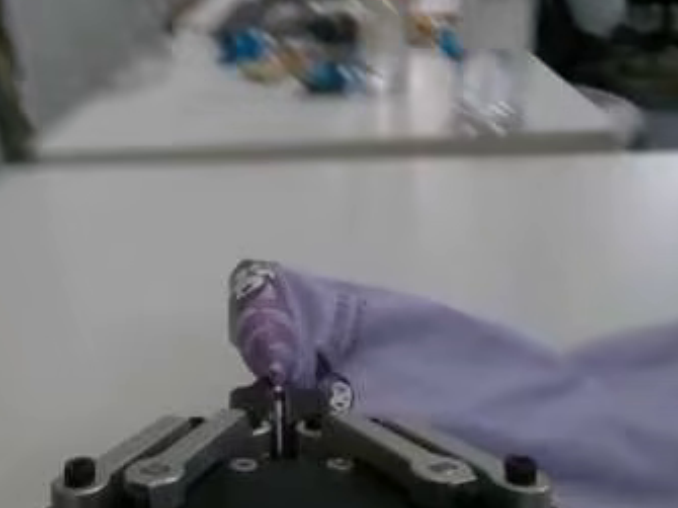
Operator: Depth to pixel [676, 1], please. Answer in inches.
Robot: About 138.3 inches from the camera.
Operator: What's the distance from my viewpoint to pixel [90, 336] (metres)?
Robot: It's roughly 0.377 metres from the lens.
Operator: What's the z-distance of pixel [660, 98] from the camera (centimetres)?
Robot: It's about 318.8 centimetres away.
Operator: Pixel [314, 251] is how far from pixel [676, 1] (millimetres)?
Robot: Somewhere around 3702 millimetres.
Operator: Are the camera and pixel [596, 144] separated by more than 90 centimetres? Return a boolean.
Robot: False
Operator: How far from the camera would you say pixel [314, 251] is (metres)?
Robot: Somewhere near 0.463 metres.
